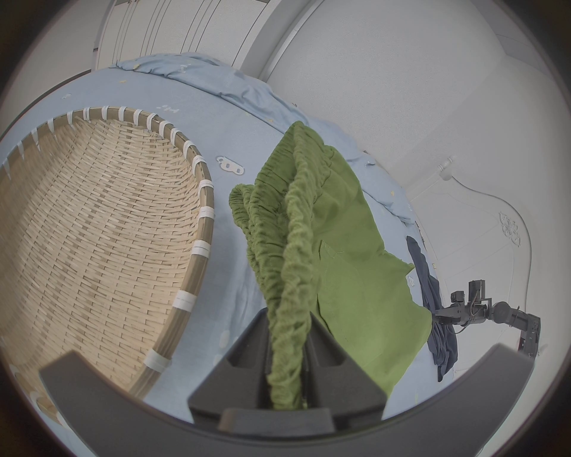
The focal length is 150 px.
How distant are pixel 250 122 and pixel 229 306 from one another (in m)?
0.435

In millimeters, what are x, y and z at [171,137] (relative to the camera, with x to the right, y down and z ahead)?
(-113, -90, 117)

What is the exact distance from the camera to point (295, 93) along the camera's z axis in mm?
1073

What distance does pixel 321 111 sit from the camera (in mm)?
1160

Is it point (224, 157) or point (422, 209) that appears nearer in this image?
point (224, 157)

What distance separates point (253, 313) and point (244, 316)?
0.010 metres

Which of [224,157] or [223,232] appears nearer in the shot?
[223,232]

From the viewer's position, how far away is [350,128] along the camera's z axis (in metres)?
1.228

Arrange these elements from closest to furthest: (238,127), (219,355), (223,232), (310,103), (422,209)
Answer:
(219,355)
(223,232)
(238,127)
(422,209)
(310,103)

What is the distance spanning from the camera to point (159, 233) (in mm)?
124

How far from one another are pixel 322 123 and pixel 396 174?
4.108ft

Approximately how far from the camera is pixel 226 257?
0.516 ft

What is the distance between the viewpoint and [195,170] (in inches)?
4.35

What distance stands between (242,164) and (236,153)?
31mm

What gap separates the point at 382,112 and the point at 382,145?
0.335 metres

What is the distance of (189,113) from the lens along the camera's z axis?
0.258 metres

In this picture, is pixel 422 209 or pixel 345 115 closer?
pixel 422 209

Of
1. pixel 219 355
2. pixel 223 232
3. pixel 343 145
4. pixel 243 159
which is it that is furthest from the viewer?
pixel 343 145

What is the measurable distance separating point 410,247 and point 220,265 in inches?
27.93

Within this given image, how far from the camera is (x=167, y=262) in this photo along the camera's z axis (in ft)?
0.375

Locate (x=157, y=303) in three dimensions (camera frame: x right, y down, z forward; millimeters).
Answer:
(-100, 59, 92)

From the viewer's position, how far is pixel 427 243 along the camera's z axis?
2.661 feet

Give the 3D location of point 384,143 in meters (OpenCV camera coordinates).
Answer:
(0.995, -0.858, 1.263)
